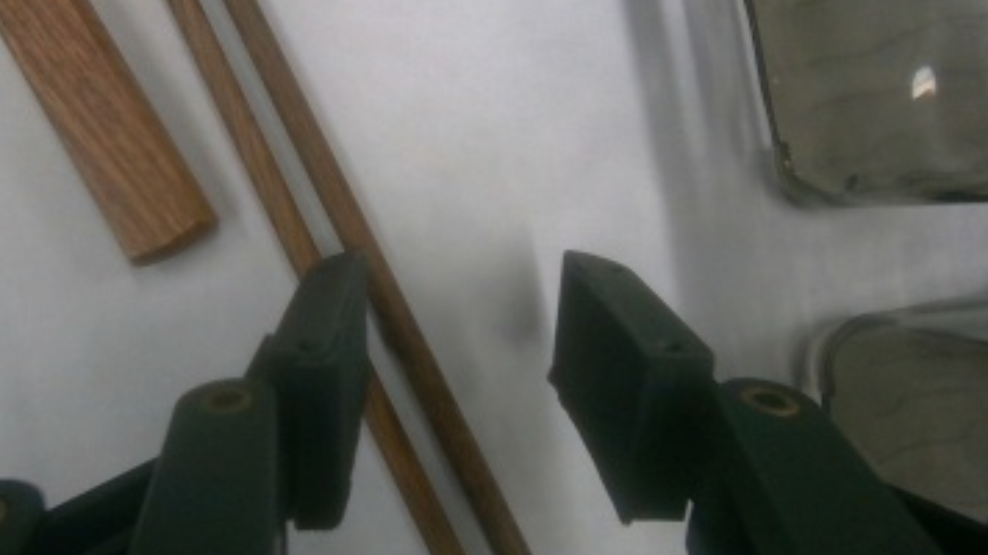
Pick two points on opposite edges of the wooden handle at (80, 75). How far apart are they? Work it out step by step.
True size ≈ 1.5 cm
Edge pixels: (39, 100), (118, 54)
Size in pixels = √((118 − 39)² + (100 − 54)²) = 91 px
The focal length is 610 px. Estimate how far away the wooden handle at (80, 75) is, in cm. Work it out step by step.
Distance from the camera = focal length × true size / size in pixels = 610 × 1.5 / 91 = 10.1 cm
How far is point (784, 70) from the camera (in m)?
0.11
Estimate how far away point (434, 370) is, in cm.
11.9
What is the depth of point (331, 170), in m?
0.12
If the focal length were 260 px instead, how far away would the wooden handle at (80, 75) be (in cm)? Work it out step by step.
Distance from the camera = focal length × true size / size in pixels = 260 × 1.5 / 91 = 4.3 cm
